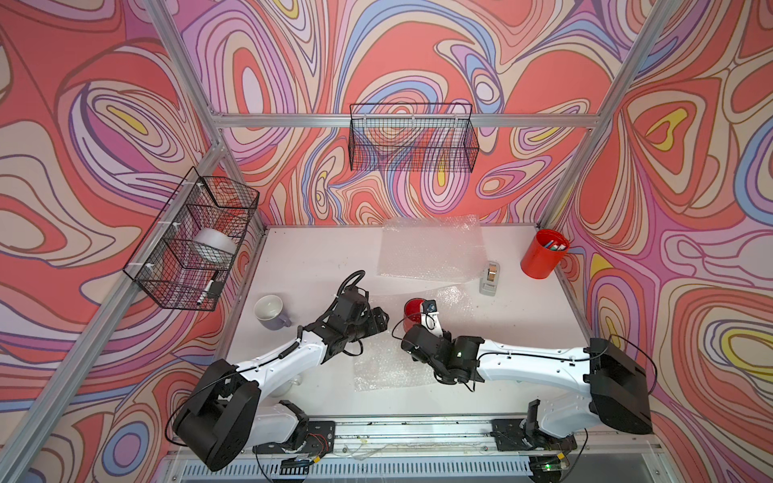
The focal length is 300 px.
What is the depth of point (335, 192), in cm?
114.0
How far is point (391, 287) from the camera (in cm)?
106.5
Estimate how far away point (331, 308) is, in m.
0.699
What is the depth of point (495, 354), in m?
0.531
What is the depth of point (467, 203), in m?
1.186
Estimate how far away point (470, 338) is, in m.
0.601
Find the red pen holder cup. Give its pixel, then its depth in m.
(542, 259), 0.988 m
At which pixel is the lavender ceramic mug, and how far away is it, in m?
(268, 310), 0.979 m
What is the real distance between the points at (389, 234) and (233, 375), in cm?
82.3
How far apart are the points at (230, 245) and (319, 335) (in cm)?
34.9
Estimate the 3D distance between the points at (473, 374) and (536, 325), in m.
0.509
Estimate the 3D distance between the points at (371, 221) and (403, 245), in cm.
19.9
